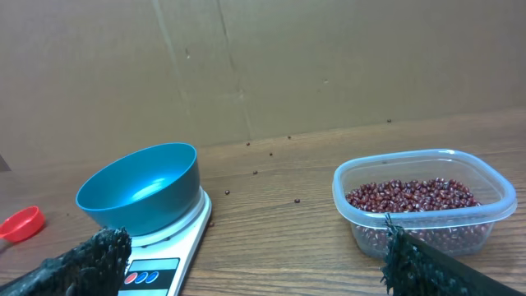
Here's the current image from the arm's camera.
If the camera swivels sideways, in which direction, left or right, is the white scale located at (x=163, y=249) lost before it is ever centred? right
To centre the white scale located at (x=163, y=249) by trimming the frame, which side should I trim, right or left? right
